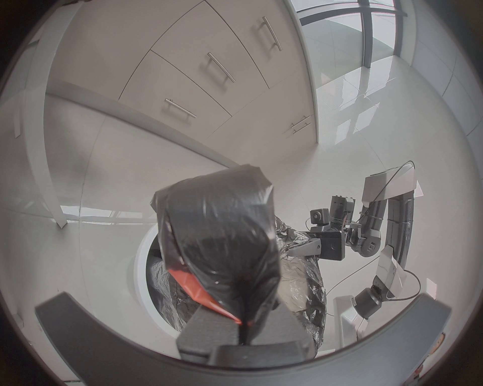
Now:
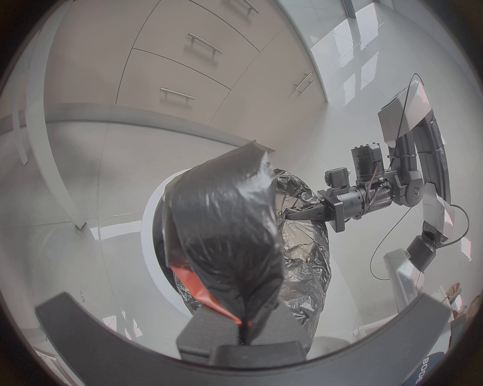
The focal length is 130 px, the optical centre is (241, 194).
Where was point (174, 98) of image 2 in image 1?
[176, 111]
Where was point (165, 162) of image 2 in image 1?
[153, 173]
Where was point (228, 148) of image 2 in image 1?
[219, 167]
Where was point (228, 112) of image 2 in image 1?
[223, 136]
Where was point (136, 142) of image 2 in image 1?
[129, 144]
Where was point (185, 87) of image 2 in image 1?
[190, 103]
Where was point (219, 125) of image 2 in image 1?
[212, 145]
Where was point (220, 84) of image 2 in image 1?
[223, 110]
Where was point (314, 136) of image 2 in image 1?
[298, 172]
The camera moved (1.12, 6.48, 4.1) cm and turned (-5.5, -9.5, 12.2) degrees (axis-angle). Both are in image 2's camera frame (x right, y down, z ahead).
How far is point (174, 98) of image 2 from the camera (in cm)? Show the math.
Same point in image 1: (176, 111)
Lens distortion: too large to triangulate
Estimated depth ≈ 43.0 cm
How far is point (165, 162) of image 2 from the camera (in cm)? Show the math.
Same point in image 1: (153, 173)
Lens distortion: too large to triangulate
Estimated depth ≈ 47.4 cm
